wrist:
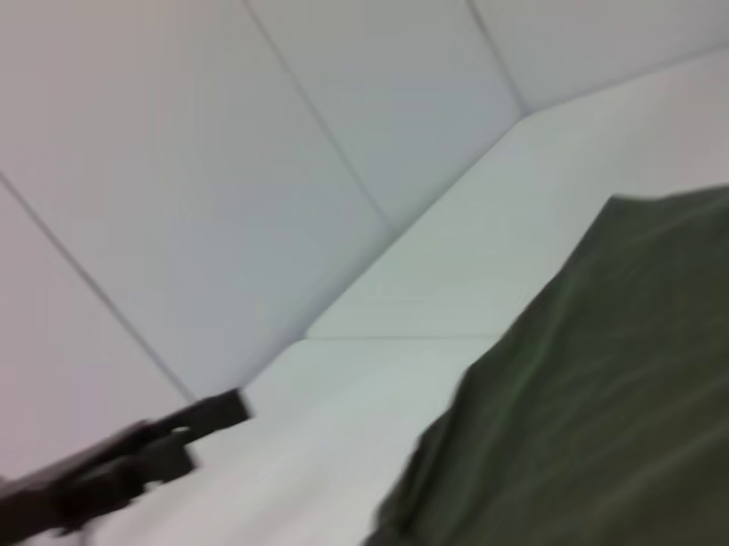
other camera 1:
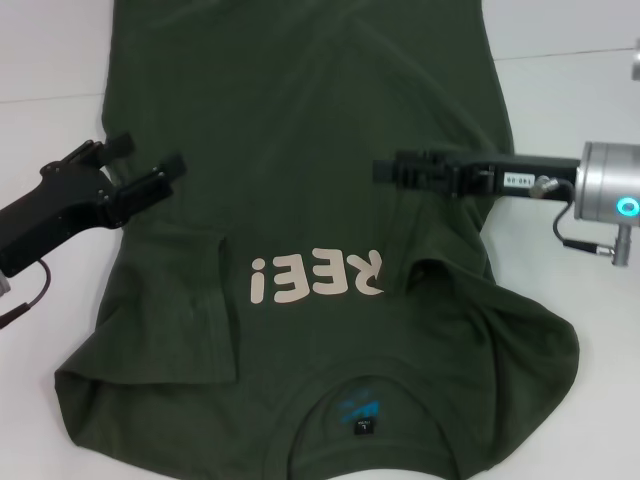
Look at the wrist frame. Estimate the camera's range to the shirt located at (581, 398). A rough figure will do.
46cm
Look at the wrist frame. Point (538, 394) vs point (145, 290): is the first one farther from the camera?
no
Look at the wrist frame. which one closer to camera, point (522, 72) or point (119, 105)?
point (119, 105)
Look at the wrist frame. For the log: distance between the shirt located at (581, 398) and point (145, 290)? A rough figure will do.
58cm
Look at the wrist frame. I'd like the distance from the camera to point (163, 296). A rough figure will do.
87cm
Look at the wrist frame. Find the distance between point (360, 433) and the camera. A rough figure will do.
61cm
